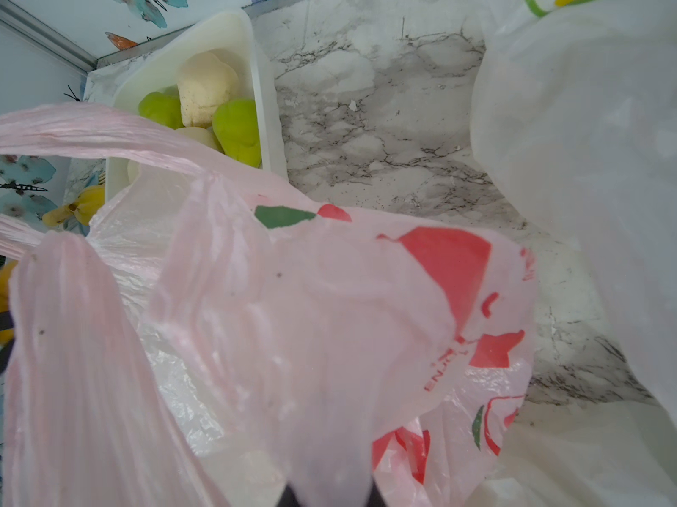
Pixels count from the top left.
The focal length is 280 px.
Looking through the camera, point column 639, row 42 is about 6.3 inches away.
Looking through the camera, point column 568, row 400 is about 8.8 inches away.
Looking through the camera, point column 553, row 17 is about 7.1 inches away.
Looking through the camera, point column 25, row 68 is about 19.4 inches away.
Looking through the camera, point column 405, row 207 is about 11.1 inches away.
